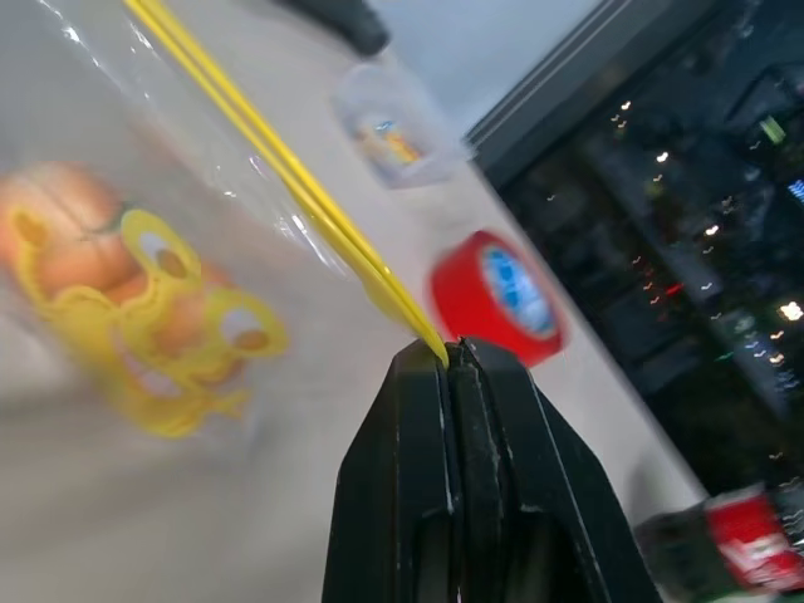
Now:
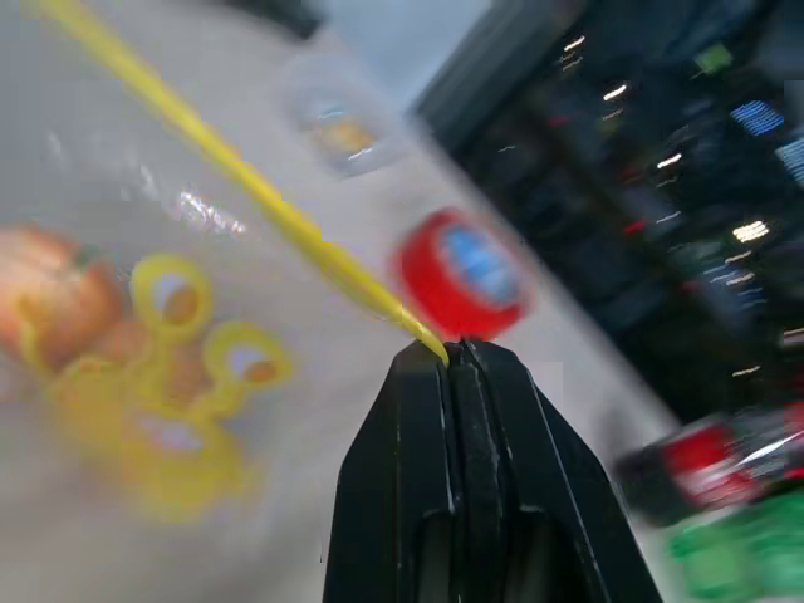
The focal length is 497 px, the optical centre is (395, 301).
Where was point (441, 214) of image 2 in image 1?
[485, 233]
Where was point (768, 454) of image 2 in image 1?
out of view
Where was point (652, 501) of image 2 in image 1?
[686, 572]
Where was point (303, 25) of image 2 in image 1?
[369, 43]
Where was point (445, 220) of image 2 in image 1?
[488, 240]
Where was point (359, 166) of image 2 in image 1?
[407, 178]
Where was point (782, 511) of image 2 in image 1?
out of view
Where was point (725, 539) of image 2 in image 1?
out of view
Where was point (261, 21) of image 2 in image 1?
[329, 32]
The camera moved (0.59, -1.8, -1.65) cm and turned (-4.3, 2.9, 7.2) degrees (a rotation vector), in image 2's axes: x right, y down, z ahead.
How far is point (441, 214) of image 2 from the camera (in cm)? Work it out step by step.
Same point in image 1: (485, 233)
Lens distortion: small
Corrected for the turn = (485, 233) rotated by (4.3, -2.9, -7.2) degrees = (449, 186)
Disparity in y = 186 - 214 = -28 px
Pixels from centre = 186 - 301 = -115 px
Depth = (focal length * move down - pixels from centre * move ahead) / disparity = (497 * (-1.8) - (-115) * (-1.65)) / (-28) = (-894.6 - 189.75) / (-28) = -1084.35 / (-28) = 38.7 cm
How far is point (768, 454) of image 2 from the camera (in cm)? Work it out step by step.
Same point in image 1: out of view, so can't triangulate
Estimated depth ≈ 33.0 cm
